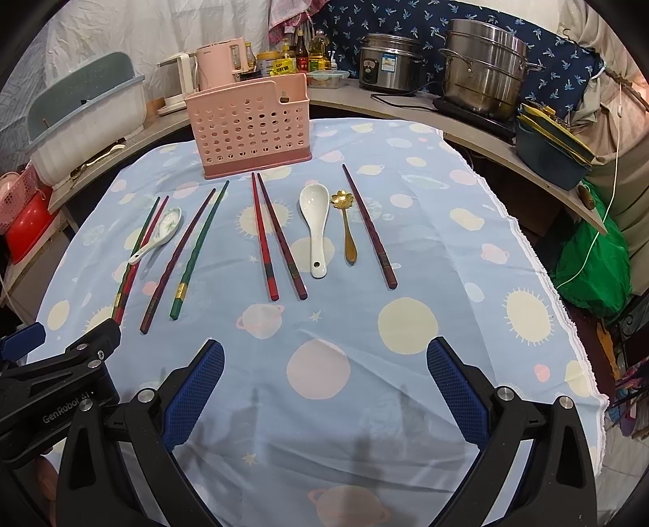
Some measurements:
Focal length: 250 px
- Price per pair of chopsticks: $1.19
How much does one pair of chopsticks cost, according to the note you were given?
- $1.19
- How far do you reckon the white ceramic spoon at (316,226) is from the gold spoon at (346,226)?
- 3.5 centimetres
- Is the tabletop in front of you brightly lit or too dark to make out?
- Brightly lit
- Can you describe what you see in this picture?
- Chopsticks and spoons are laid out on a table with a light blue patterned cloth, with a pink perforated basket behind them and pots and kitchen items on a counter at the back.
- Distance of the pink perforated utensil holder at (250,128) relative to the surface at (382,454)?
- 41.7 centimetres
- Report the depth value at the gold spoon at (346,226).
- 28.5 centimetres
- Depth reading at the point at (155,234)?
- 28.7 centimetres
